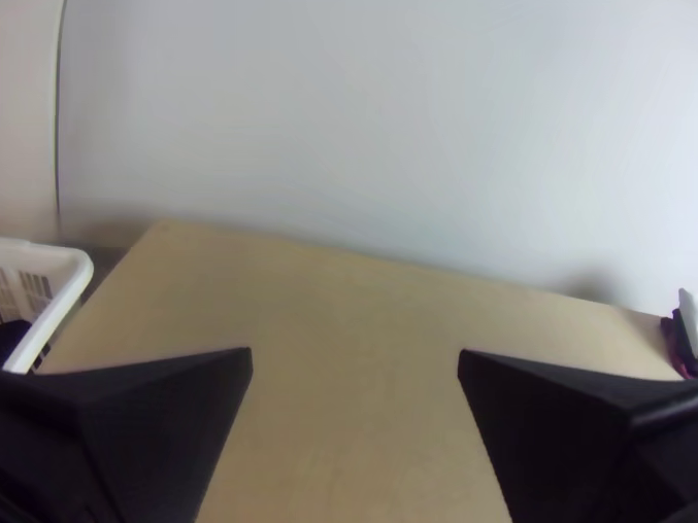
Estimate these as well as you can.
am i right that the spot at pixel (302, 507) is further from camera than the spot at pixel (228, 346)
No.
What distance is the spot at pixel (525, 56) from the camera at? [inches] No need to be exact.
19 inches.
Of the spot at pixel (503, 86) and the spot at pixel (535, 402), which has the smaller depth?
The spot at pixel (535, 402).
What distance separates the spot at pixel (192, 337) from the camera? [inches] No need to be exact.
13 inches.
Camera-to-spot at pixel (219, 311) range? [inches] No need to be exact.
15 inches.
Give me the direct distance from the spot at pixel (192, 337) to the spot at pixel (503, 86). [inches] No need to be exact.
23 inches.
